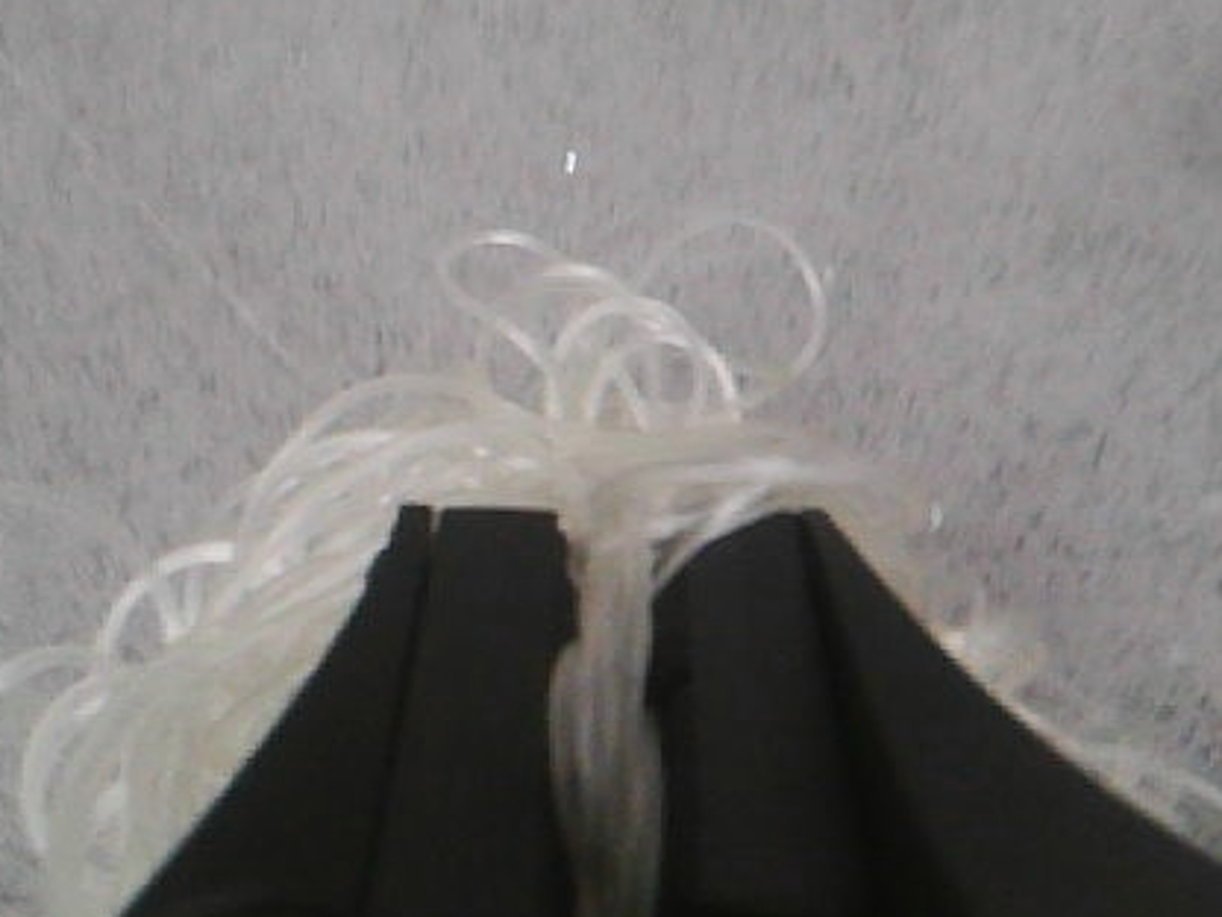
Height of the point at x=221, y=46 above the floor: 0 mm.
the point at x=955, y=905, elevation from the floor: 194 mm.
